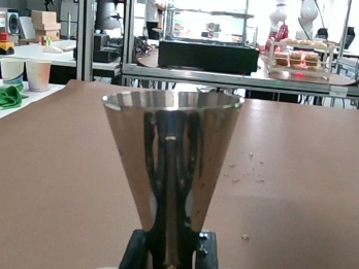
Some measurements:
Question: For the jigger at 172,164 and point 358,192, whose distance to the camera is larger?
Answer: point 358,192

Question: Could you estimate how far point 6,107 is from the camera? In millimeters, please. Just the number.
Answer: 960

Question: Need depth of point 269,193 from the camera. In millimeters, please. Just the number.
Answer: 577

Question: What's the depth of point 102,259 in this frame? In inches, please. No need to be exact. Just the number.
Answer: 16

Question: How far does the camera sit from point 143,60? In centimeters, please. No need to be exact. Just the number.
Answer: 206

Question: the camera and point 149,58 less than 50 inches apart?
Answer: No.

